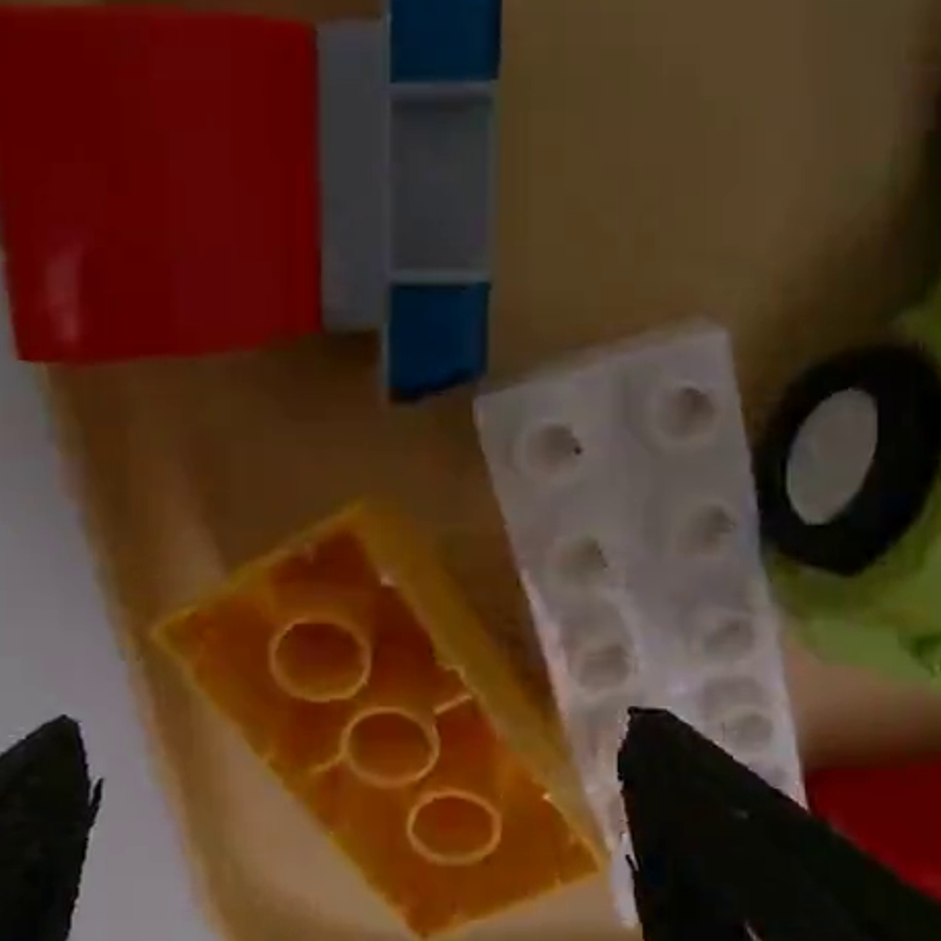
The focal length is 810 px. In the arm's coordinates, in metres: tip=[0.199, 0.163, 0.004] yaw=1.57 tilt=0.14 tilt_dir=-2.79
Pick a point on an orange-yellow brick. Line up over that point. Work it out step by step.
Orange-yellow brick: pixel (359, 734)
Going straight down, the gripper lands at: (363, 698)
Gap right in the image ≈ 0.000 m
Gap up in the image ≈ -0.008 m
Image right, in the arm's axes = (cos(yaw), sin(yaw)) = (cos(1.57), sin(1.57)) = (0.001, 1.000)
Image up, in the arm's axes = (-sin(yaw), cos(yaw)) = (-1.000, 0.001)
Move = gap right · image right + gap up · image up = 0.000 · (0.001, 1.000) + (-0.008) · (-1.000, 0.001) = (0.008, 0.000) m
New position = tip + move = (0.199, 0.163) + (0.008, 0.000) = (0.207, 0.163) m
Length of the move = √(0.008² + 0.000²) = 0.008 m
Lined up before the move (within 0.02 m)? 0.008 < 0.02, so yes
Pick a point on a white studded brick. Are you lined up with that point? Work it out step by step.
White studded brick: pixel (647, 532)
Going straight down, the gripper lands at: (363, 698)
Gap right in the image ≈ 0.039 m
Gap up in the image ≈ 0.019 m
Image right, in the arm's axes = (cos(yaw), sin(yaw)) = (cos(1.57), sin(1.57)) = (0.001, 1.000)
Image up, in the arm's axes = (-sin(yaw), cos(yaw)) = (-1.000, 0.001)
Move = gap right · image right + gap up · image up = 0.039 · (0.001, 1.000) + 0.019 · (-1.000, 0.001) = (-0.019, 0.039) m
New position = tip + move = (0.199, 0.163) + (-0.019, 0.039) = (0.180, 0.202) m
Length of the move = √((-0.019)² + 0.039²) = 0.043 m
Lined up (within 0.02 m)? 0.043 ≥ 0.02, so no
